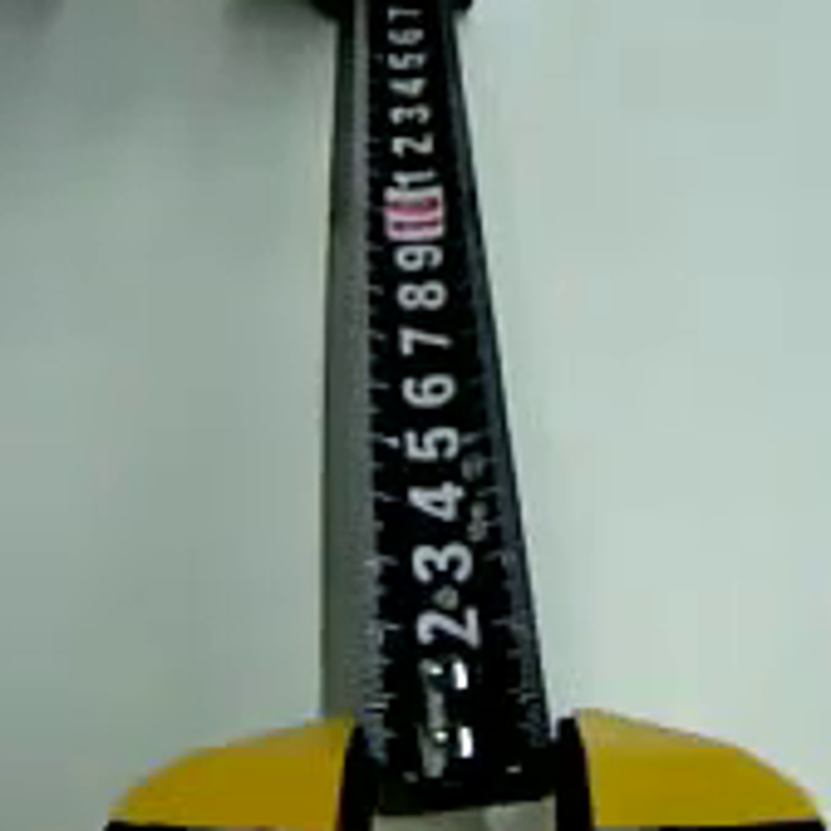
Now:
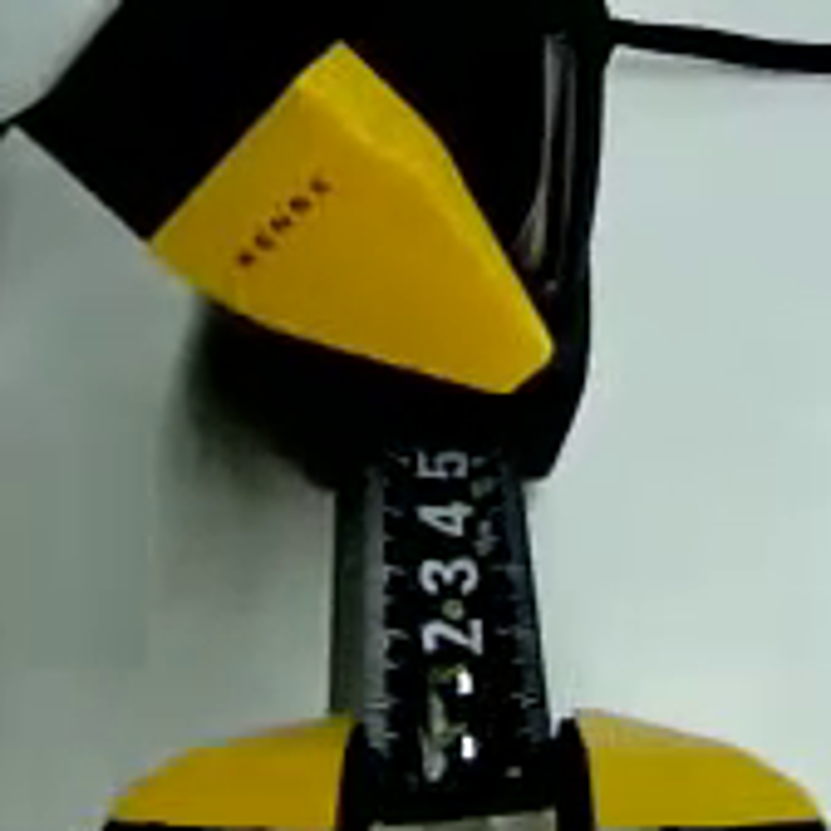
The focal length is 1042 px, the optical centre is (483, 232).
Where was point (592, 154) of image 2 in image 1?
out of view
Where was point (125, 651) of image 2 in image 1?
[198, 109]
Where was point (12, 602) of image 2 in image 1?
[122, 95]
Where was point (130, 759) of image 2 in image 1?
[202, 157]
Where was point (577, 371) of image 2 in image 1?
out of view
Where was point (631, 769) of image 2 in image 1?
on the gripper
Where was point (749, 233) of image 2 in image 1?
out of view
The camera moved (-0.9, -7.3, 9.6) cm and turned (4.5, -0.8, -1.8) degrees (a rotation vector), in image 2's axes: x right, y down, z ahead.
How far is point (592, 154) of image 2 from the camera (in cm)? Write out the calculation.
In image 1: out of view, so can't triangulate
Depth ≈ 13.7 cm
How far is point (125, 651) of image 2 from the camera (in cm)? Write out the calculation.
In image 1: (198, 109)
Lens distortion: too large to triangulate
Depth ≈ 13.7 cm
